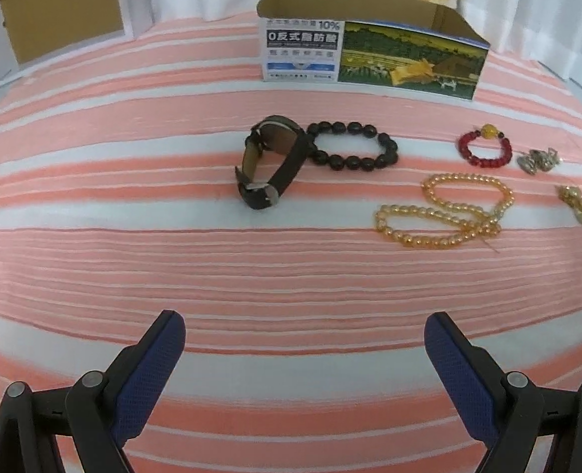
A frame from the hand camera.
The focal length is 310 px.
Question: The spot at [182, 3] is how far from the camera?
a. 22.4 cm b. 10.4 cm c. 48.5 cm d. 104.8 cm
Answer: c. 48.5 cm

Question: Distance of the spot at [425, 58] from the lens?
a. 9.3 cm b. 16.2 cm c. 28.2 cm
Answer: c. 28.2 cm

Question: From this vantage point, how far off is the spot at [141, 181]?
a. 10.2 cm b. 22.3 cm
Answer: b. 22.3 cm

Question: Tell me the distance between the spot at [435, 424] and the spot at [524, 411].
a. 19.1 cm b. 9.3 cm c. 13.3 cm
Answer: b. 9.3 cm

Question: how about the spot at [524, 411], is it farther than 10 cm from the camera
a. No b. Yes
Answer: a. No

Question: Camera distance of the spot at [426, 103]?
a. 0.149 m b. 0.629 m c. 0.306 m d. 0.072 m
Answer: c. 0.306 m

